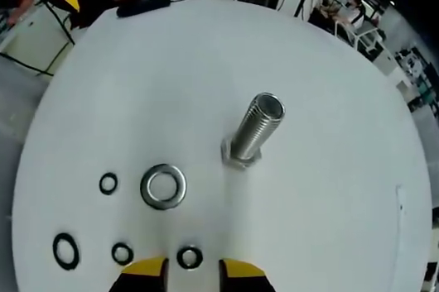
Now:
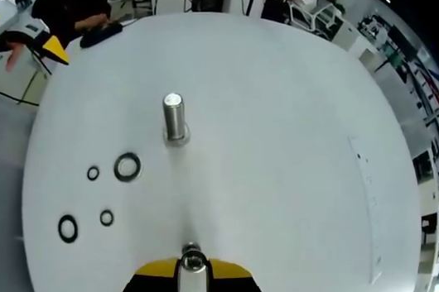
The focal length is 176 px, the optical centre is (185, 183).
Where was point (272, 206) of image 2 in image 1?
[325, 261]
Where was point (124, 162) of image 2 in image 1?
[158, 178]
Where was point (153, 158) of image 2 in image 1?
[202, 179]
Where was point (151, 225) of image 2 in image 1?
[186, 274]
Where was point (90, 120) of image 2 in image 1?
[116, 105]
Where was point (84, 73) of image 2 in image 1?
[116, 46]
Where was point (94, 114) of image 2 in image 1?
[122, 98]
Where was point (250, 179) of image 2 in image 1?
[313, 228]
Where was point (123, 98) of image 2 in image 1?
[166, 84]
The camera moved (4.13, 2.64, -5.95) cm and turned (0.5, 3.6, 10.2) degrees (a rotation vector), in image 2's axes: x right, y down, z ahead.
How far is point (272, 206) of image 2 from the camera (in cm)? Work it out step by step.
In image 1: (325, 261)
Lens distortion: too large to triangulate
Depth: about 18.8 cm
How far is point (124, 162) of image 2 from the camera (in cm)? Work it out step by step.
In image 1: (158, 178)
Lens distortion: small
With the camera's turn undone = (158, 178) rotated by (-0.5, -3.6, -10.2) degrees = (146, 185)
Parallax in y = 185 - 162 = 23 px
Pixels from centre = 185 - 183 = 2 px
Depth = (focal length * move down - pixels from centre * move ahead) / parallax = (176 * 2.64 - 2 * (-5.95)) / 23 = (464.64 - (-11.9)) / 23 = 476.54 / 23 = 20.7 cm
